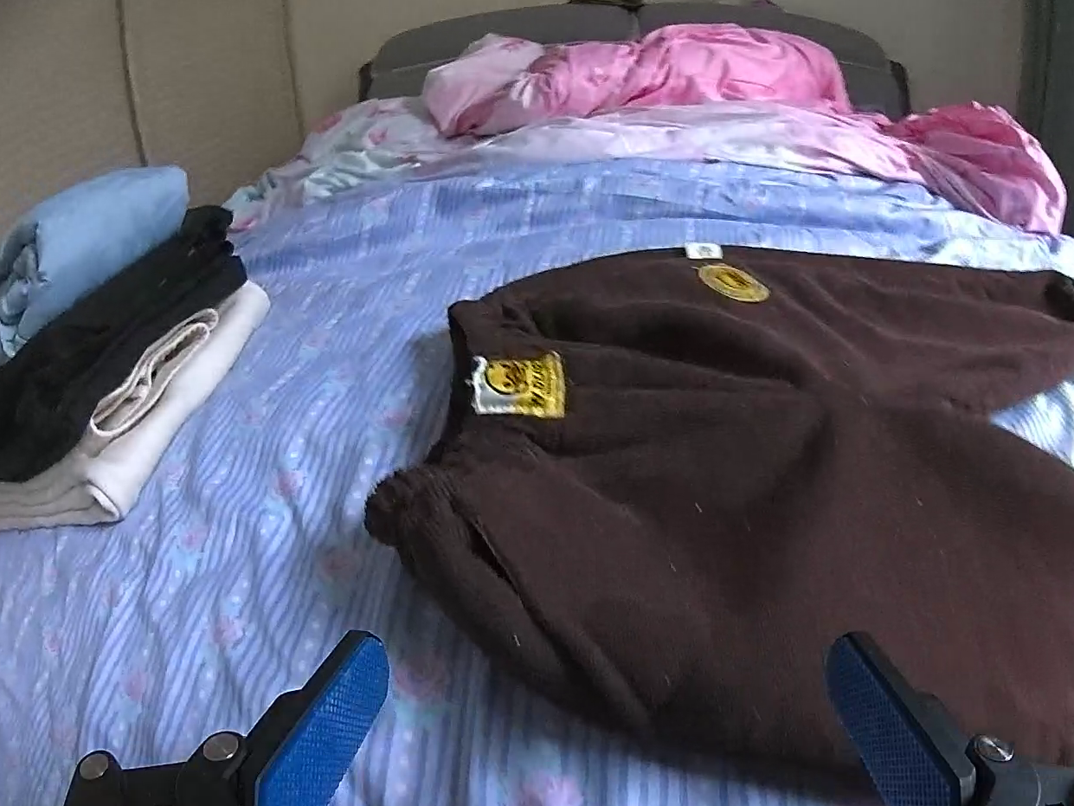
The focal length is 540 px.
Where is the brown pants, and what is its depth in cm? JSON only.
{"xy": [787, 451], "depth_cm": 20.1}
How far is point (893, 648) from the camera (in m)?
0.14
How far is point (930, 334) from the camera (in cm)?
30.5
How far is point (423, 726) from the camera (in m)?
0.16
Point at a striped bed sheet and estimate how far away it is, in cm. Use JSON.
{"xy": [225, 589], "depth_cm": 19.7}
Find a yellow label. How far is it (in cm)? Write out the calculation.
Position in the image: (521, 383)
Endpoints: (472, 384), (566, 384)
Size in the image = 566 − 472 = 94 px
Physical size ≈ 4.1 cm
Depth = focal length × physical size ÷ size in the image = 540 × 4.1 ÷ 94 = 23.6 cm
